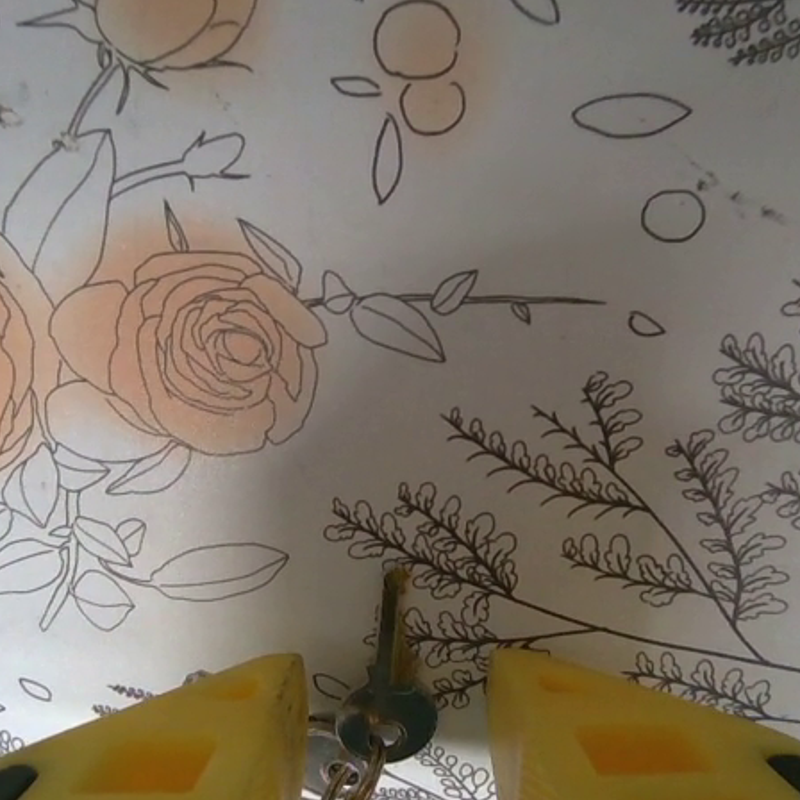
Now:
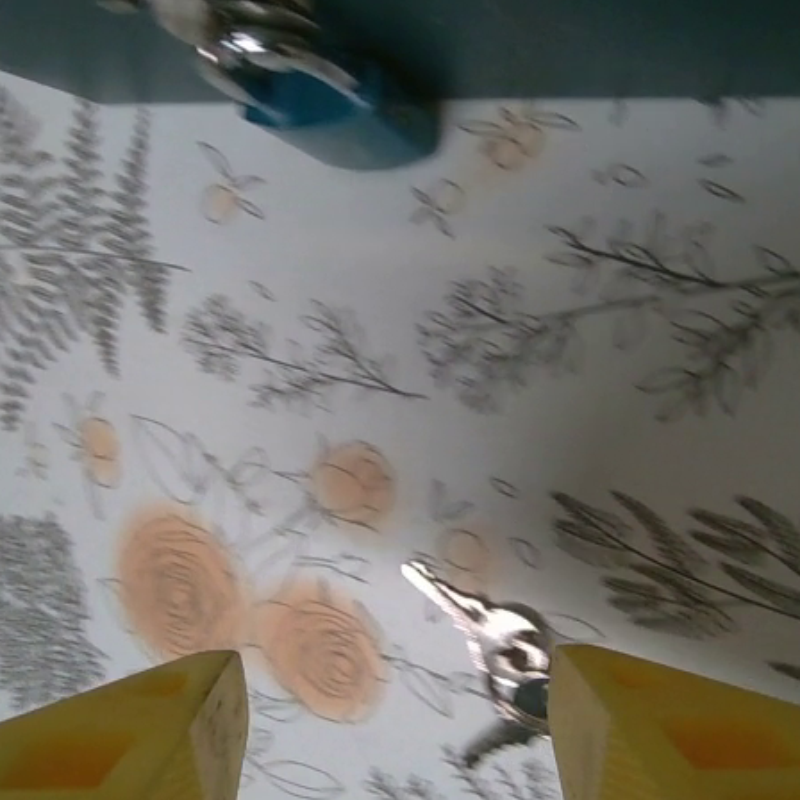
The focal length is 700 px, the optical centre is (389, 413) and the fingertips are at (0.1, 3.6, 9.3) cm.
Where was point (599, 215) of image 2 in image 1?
out of view
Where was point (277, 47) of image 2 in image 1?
out of view
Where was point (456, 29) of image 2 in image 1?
out of view
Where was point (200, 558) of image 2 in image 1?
out of view
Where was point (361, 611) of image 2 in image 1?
[252, 236]
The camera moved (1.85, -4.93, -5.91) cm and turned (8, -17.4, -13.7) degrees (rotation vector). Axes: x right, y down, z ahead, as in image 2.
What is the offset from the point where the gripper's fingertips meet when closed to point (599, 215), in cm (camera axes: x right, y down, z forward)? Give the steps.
In image 1: out of view, so can't triangulate
Estimated depth ≈ 11.2 cm
Right of the camera = (x - centre x) * depth / focal length = (599 - 389) * 11.2 / 700 = 3.4 cm
Down from the camera = (y - centre y) * depth / focal length = (215 - 413) * 11.2 / 700 = -3.2 cm
From the fingertips = (right, down, depth) - fingertips = (3.4, -3.2, 11.2) - (0.1, 3.6, 9.3) = (3.3, -6.8, 1.9) cm
Between the fingers? no
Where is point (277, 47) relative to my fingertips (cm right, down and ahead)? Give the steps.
In image 1: out of view, so can't triangulate
Estimated depth ≈ 9.0 cm
Right of the camera = (x - centre x) * depth / focal length = (277 - 389) * 9.0 / 700 = -1.4 cm
Down from the camera = (y - centre y) * depth / focal length = (47 - 413) * 9.0 / 700 = -4.7 cm
From the fingertips = (right, down, depth) - fingertips = (-1.4, -4.7, 9.0) - (0.1, 3.6, 9.3) = (-1.5, -8.3, -0.3) cm
Between the fingers? no
